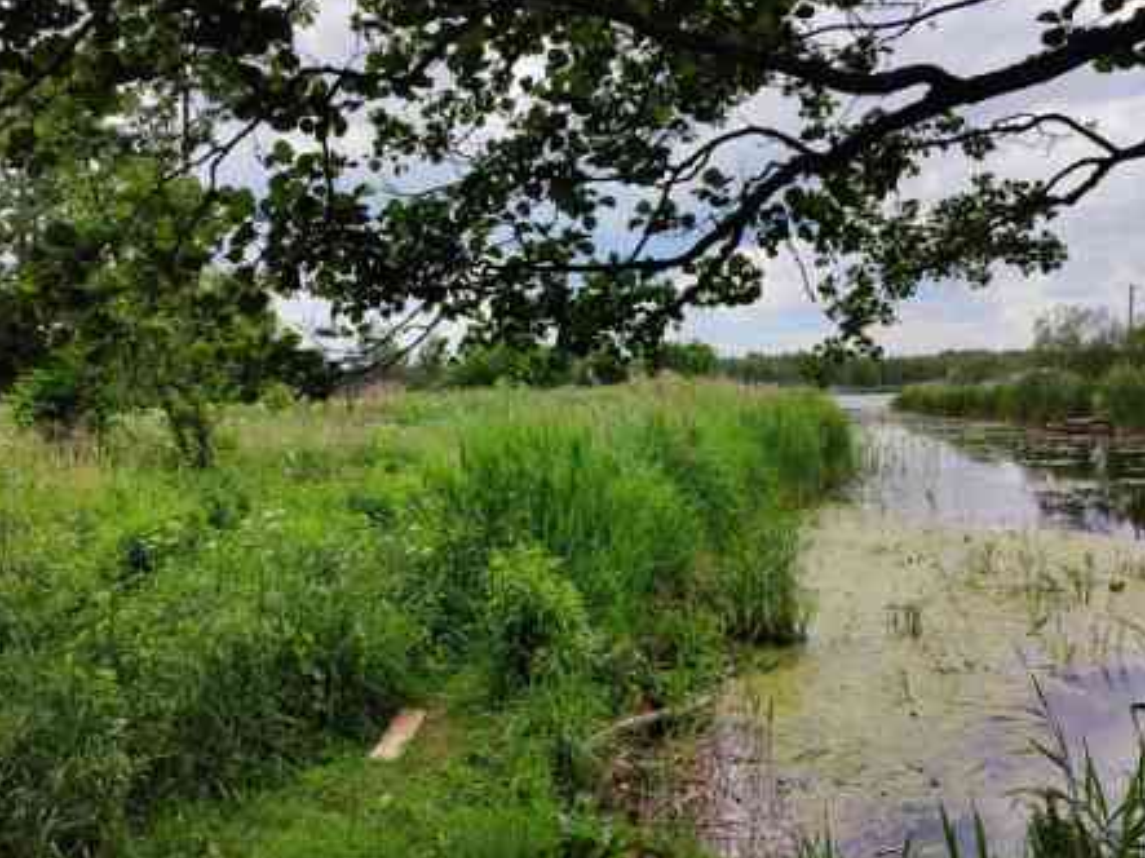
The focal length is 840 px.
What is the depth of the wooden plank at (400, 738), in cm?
393.2
